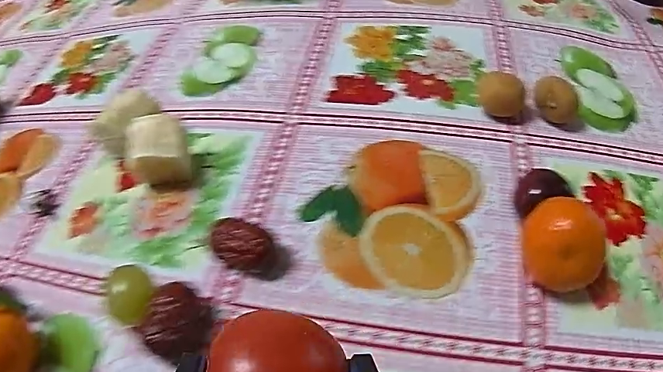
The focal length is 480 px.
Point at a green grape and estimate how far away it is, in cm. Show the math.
Position in the image: (129, 290)
Endpoints: (116, 320), (137, 265)
Apparent size = √((137 − 116)² + (320 − 265)²) = 59 px
Real size ≈ 2.3 cm
Distance from the camera = focal length × real size ÷ apparent size = 480 × 2.3 ÷ 59 = 18.7 cm
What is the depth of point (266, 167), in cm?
23.6
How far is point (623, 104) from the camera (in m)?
0.223
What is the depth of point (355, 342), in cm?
17.1
